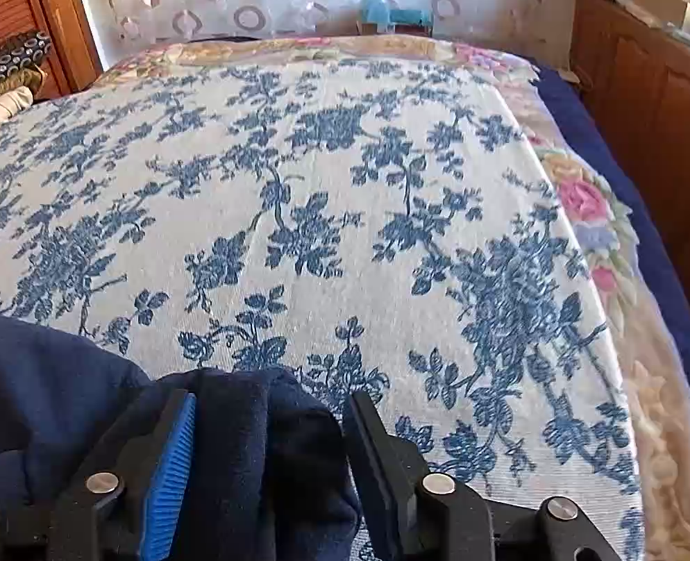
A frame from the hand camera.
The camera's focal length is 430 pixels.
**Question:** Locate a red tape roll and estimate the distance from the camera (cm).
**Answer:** no red tape roll in view

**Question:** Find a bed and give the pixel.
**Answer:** (x=343, y=181)

